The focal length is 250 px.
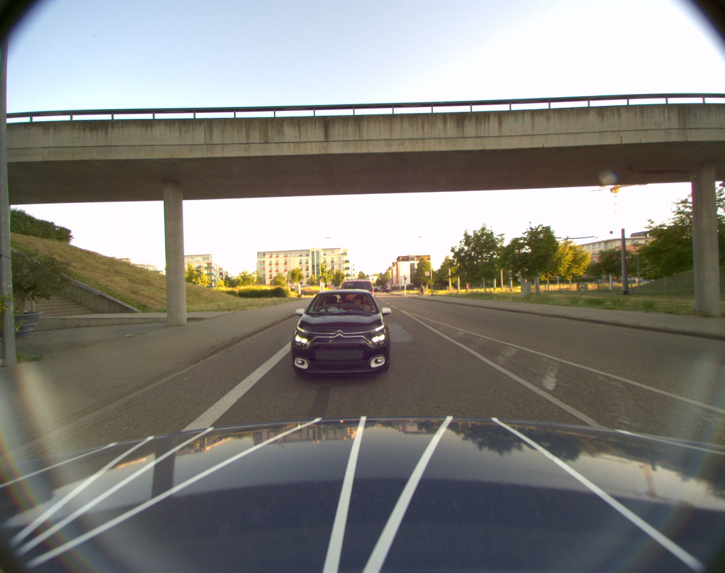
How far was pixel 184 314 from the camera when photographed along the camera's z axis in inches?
390

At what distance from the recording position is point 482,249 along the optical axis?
26315 mm

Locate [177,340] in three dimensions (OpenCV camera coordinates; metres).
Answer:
(-5.53, 1.53, 7.55)

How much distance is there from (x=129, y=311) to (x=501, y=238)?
30.3 metres

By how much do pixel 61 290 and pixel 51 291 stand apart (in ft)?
2.16

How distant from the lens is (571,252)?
139 feet

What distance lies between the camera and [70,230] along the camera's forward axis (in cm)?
2065

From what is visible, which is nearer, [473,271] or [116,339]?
[116,339]

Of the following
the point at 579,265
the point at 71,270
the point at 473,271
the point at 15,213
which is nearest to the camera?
the point at 71,270

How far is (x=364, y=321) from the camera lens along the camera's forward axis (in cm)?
479

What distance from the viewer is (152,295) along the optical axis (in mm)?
18592

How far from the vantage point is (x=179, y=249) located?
9.74 meters

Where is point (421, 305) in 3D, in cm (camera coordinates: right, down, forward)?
(468, 132, 2058)

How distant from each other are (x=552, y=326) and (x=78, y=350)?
591 inches

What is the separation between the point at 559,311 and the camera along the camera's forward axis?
1342cm

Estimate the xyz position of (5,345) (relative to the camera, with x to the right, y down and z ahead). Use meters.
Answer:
(-6.78, 1.05, 4.81)

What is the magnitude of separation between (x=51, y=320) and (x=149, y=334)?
22.1ft

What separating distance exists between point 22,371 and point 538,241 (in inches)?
1044

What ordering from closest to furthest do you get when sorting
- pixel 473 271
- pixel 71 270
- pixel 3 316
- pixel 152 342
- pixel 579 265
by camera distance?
pixel 3 316
pixel 152 342
pixel 71 270
pixel 473 271
pixel 579 265

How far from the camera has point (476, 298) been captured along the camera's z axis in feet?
80.1

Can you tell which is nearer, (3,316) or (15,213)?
(3,316)

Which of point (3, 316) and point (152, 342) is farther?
point (152, 342)

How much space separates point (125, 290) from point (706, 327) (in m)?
28.3
